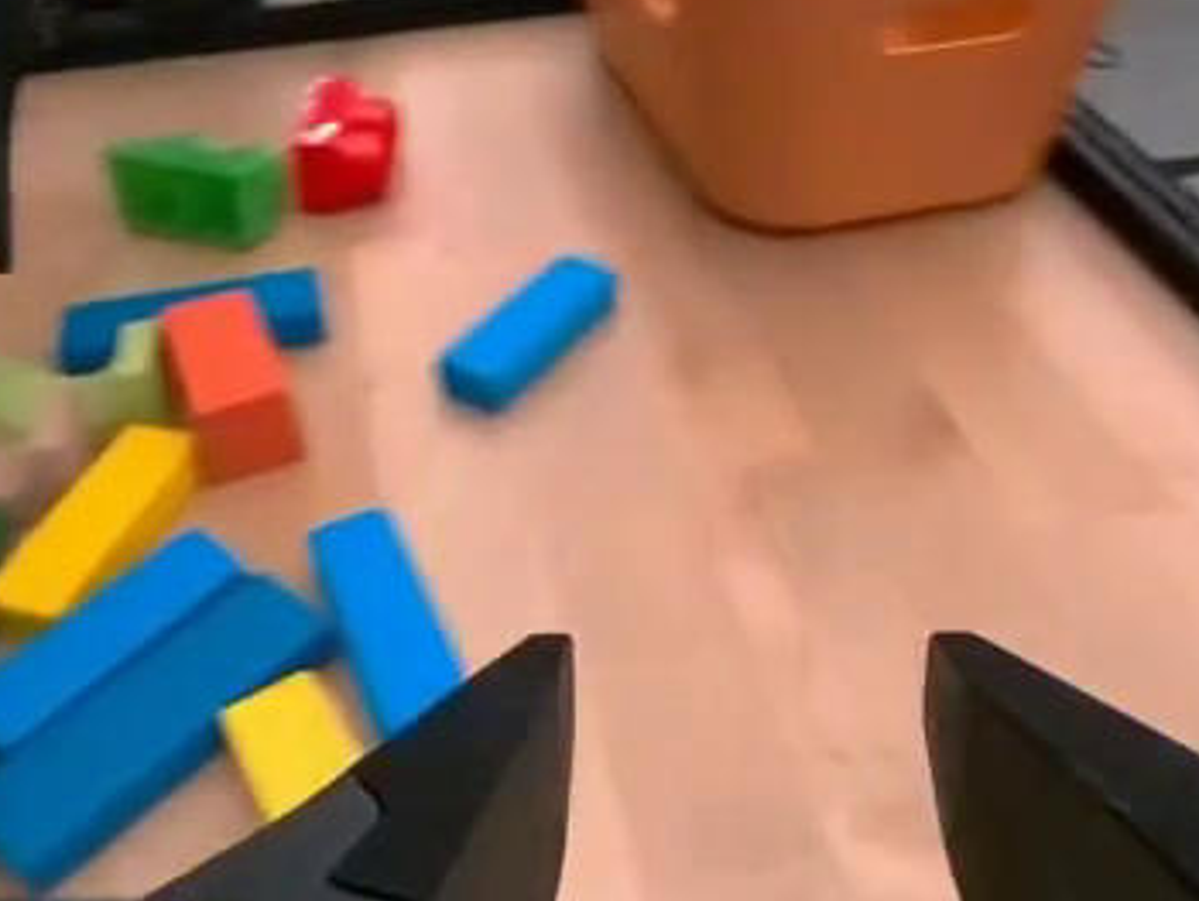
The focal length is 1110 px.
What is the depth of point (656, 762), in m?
0.28
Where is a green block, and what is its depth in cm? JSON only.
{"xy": [200, 190], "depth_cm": 43.5}
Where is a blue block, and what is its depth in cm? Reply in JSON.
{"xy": [549, 313], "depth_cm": 38.8}
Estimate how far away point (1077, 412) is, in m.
0.37
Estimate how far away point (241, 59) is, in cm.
57.5
